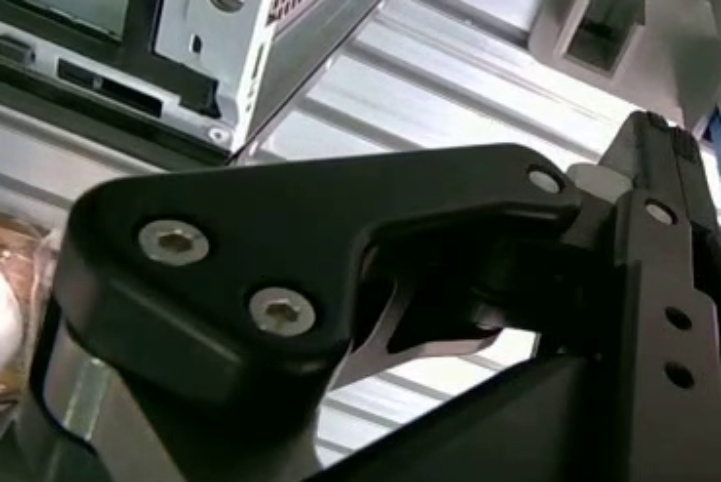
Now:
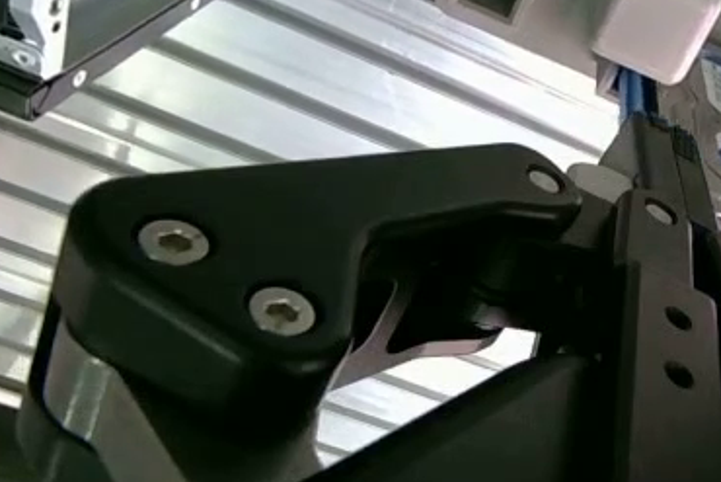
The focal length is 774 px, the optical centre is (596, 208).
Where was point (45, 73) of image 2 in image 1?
[234, 147]
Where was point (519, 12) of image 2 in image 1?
[619, 67]
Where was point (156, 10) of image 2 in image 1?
[304, 75]
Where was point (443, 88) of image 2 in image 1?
[529, 130]
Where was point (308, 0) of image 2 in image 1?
[406, 48]
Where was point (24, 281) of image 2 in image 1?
hidden
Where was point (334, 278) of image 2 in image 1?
on the gripper
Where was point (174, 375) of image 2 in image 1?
on the gripper
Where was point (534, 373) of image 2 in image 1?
on the gripper
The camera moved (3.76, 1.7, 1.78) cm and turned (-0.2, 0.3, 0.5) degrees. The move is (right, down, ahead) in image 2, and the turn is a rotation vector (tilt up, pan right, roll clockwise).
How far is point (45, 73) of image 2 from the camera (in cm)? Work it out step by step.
In image 1: (234, 147)
Lens distortion: too large to triangulate
Depth ≈ 19.0 cm
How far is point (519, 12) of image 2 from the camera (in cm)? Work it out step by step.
In image 1: (619, 67)
Lens distortion: small
With the camera's turn undone = (619, 67) rotated by (0.2, -0.3, -0.5) degrees = (614, 64)
Disparity in x = 614 − 519 = 95 px
Pixels from centre = 614 − 596 = 18 px
Depth = (focal length × move right − pixels from centre × move ahead) ÷ disparity = (774 × 3.76 − 18 × 1.78) ÷ 95 = (2910.24 − 32.04) ÷ 95 = 2878.2 ÷ 95 = 30.3 cm
